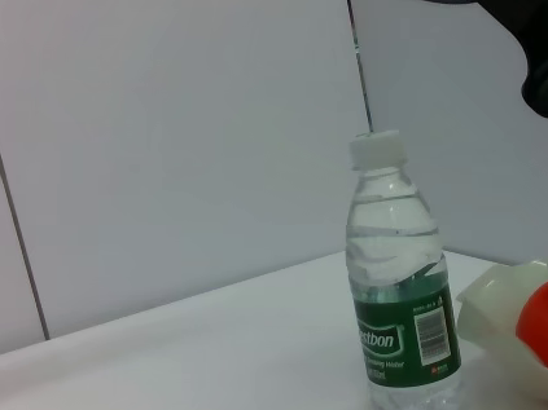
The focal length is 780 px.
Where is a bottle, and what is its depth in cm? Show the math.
Pixel: (397, 269)
Endpoints: (352, 287), (446, 272)
Apparent size = sqrt((446 - 352)^2 + (287 - 272)^2) = 95 px
Physical size ≈ 5.6 cm
Depth = focal length * physical size / apparent size = 780 * 5.6 / 95 = 46.0 cm
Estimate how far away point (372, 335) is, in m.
0.459
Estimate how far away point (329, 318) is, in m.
0.695
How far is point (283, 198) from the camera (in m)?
0.885
